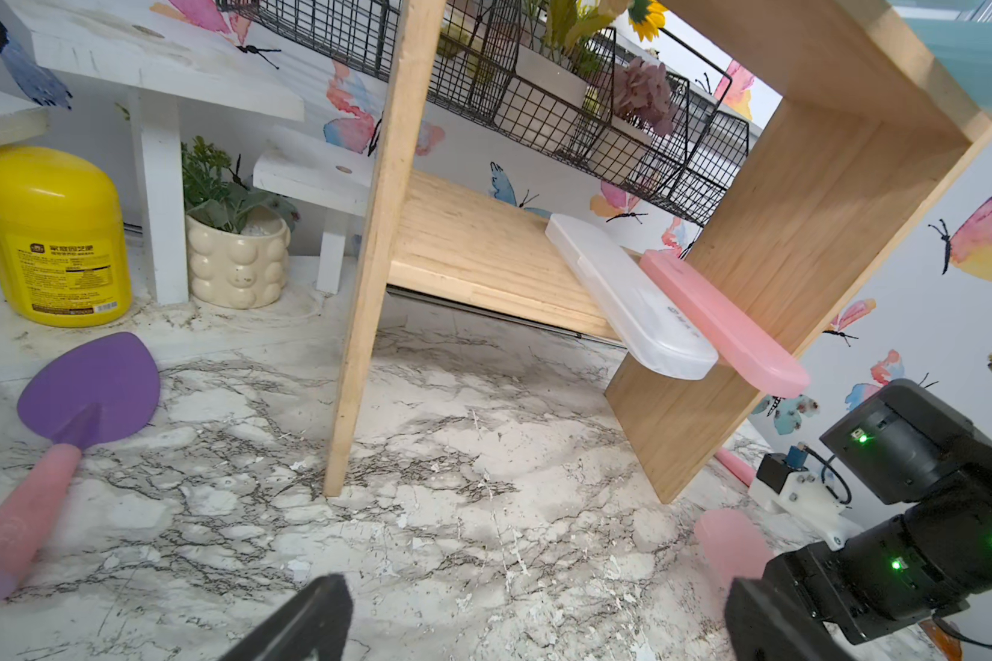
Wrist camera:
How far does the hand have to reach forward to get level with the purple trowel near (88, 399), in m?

about 0.20 m

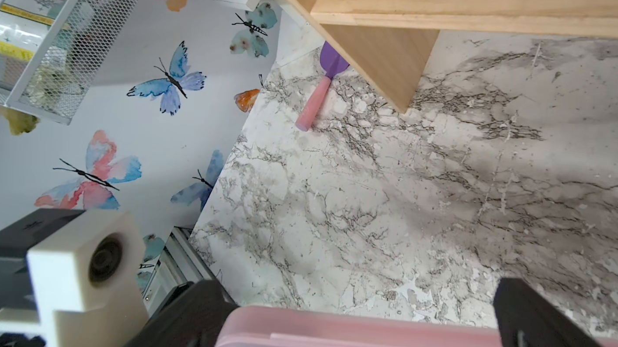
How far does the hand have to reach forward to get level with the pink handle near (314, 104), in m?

about 0.42 m

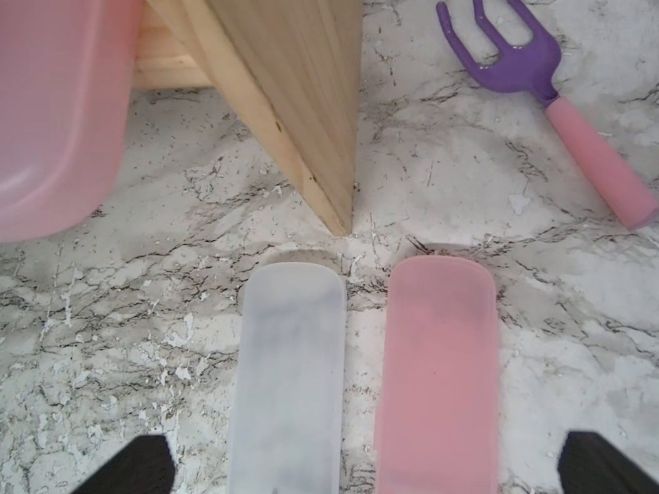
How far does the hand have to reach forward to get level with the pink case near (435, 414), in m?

about 0.13 m

